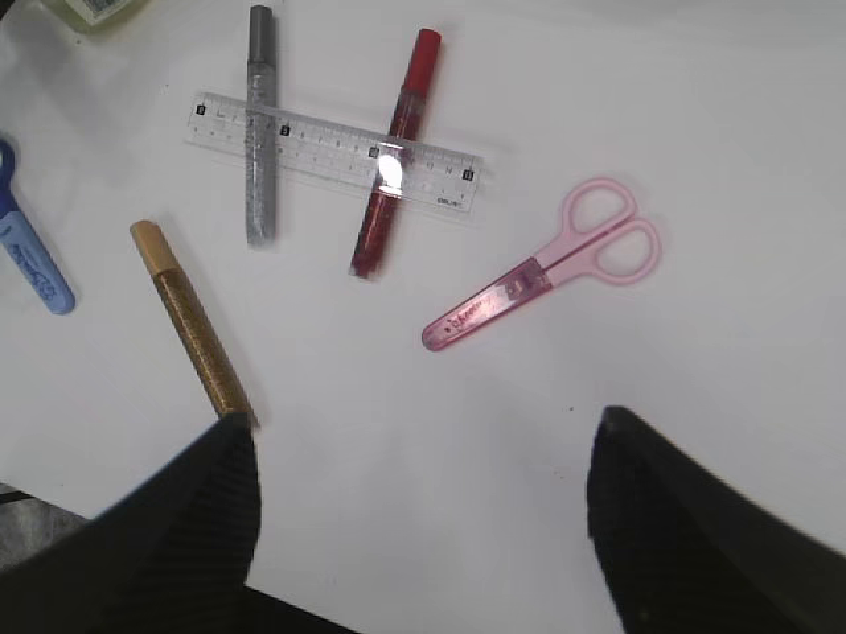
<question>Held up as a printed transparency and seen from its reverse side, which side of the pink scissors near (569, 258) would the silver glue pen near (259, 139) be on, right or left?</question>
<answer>right</answer>
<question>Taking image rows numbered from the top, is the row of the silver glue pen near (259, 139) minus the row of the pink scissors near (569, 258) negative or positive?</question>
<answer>negative</answer>
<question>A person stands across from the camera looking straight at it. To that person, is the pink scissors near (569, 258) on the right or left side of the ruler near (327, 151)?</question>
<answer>left</answer>
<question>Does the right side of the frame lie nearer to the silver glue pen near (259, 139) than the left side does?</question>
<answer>no</answer>
